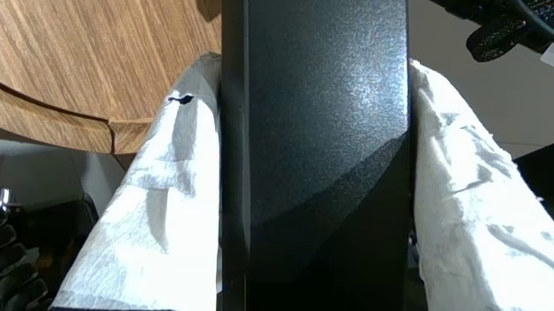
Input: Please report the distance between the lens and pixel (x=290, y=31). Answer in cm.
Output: 9.5 cm.
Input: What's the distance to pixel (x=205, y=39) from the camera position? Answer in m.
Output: 0.386 m.
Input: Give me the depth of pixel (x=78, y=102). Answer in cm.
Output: 30.5 cm.
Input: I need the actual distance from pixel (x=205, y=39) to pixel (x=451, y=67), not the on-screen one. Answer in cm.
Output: 76.2 cm.
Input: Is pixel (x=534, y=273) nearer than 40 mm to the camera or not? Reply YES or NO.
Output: NO.
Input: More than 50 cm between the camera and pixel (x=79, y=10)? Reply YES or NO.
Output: NO.
